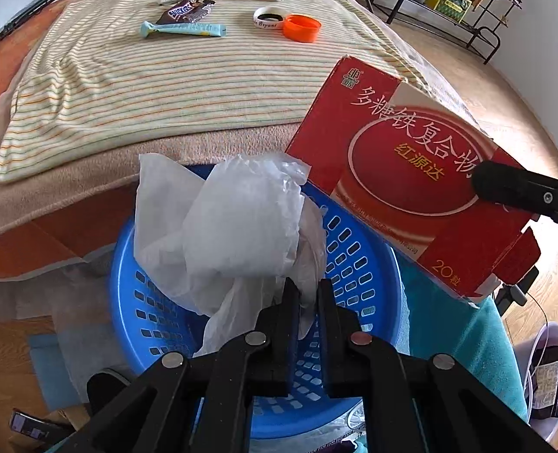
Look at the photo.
<question>How far does the camera sit from the spot at pixel (116, 198), in centimetres? Number only.</question>
<answer>21.1</answer>
<question>How far is it from the spot at pixel (315, 24) over to the spot at pixel (125, 147), in centimetres? Number only.</question>
<answer>27.5</answer>
<question>Looking at this photo, is the spot at pixel (464, 184) or the spot at pixel (125, 147) farther from where the picture was taken?</question>
<answer>spot at pixel (125, 147)</answer>
<question>Is it more than 8.6 cm from the camera to the spot at pixel (115, 300)? True or false?</question>
<answer>True.</answer>
<question>What's the camera depth reading for the spot at pixel (195, 78), in centimetres? Number only.</question>
<answer>20.6</answer>
<question>Give me the depth of the spot at pixel (315, 24). Give it in centimetres. Number only.</question>
<answer>27.0</answer>
<question>How far is the spot at pixel (195, 78) away from the spot at pixel (497, 333), in centimetres? Number only.</question>
<answer>46.3</answer>
